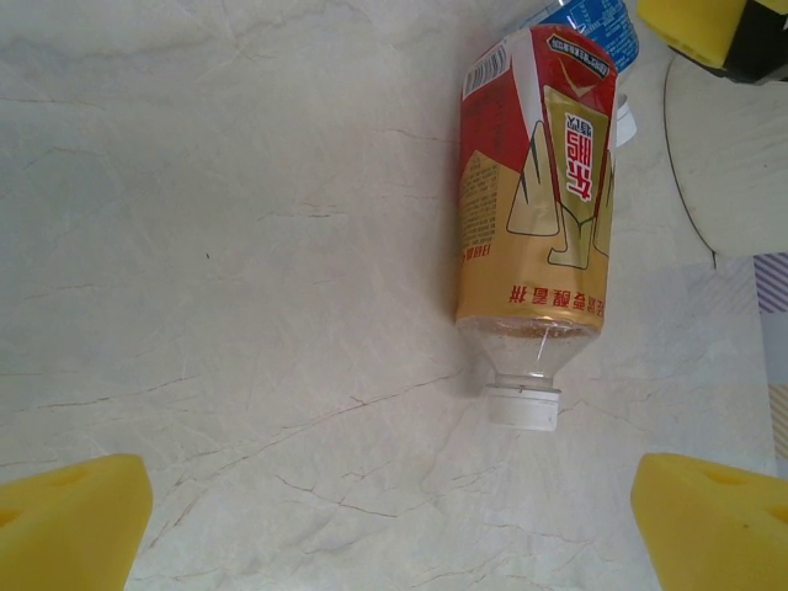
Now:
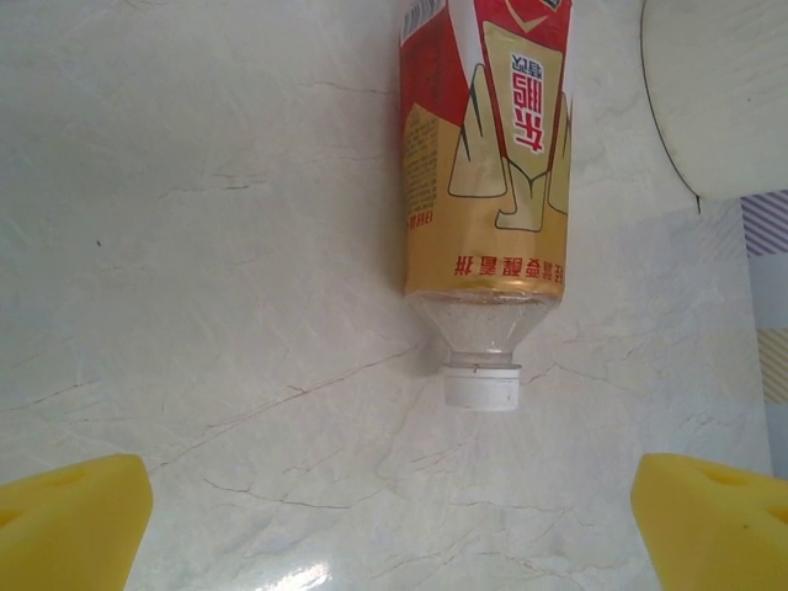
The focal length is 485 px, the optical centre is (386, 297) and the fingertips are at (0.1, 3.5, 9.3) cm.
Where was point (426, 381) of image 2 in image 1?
[468, 403]
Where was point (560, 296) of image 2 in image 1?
[600, 329]
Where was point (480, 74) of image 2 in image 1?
[540, 130]
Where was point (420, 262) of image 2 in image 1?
[476, 290]
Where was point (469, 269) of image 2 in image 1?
[523, 297]
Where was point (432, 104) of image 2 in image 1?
[494, 152]
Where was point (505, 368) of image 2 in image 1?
[547, 391]
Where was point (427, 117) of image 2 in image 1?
[488, 163]
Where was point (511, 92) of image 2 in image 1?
[565, 147]
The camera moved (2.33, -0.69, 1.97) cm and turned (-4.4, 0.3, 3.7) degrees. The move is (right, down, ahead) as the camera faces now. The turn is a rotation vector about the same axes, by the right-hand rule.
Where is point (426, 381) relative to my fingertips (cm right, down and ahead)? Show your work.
In image 1: (468, 403)
Lens distortion: small
Without the rotation = (468, 403) rotated by (4.4, -0.3, -3.7) degrees = (470, 359)
Shift in x = 470 - 426 = 44 px
Pixels from centre = 470 - 386 = 84 px
Depth = (focal length * move right - pixels from centre * move ahead) / shift = (485 * 2.33 - 84 * 1.97) / 44 = (1130.05 - 165.48) / 44 = 964.57 / 44 = 21.9 cm
Right of the camera = (x - centre x) * depth / focal length = (426 - 386) * 21.9 / 485 = 1.8 cm
Down from the camera = (y - centre y) * depth / focal length = (381 - 297) * 21.9 / 485 = 3.8 cm
From the fingertips = (right, down, depth) - fingertips = (1.8, 3.8, 21.9) - (0.1, 3.5, 9.3) = (1.7, 0.3, 12.6) cm
Is that point where the fingertips would close? no
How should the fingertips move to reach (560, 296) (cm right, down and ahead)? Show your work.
In image 1: (600, 329)
Lens distortion: small
Without the rotation = (600, 329) rotated by (4.4, -0.3, -3.7) degrees = (597, 278)
Shift in x = 597 - 560 = 37 px
Pixels from centre = 597 - 386 = 211 px
Depth = (focal length * move right - pixels from centre * move ahead) / shift = (485 * 2.33 - 211 * 1.97) / 37 = (1130.05 - 415.67) / 37 = 714.38 / 37 = 19.3 cm
Right of the camera = (x - centre x) * depth / focal length = (560 - 386) * 19.3 / 485 = 6.9 cm
Down from the camera = (y - centre y) * depth / focal length = (296 - 297) * 19.3 / 485 = 0.0 cm
From the fingertips = (right, down, depth) - fingertips = (6.9, 0.0, 19.3) - (0.1, 3.5, 9.3) = (6.8, -3.5, 10.0) cm
Is that point where the fingertips would close? no
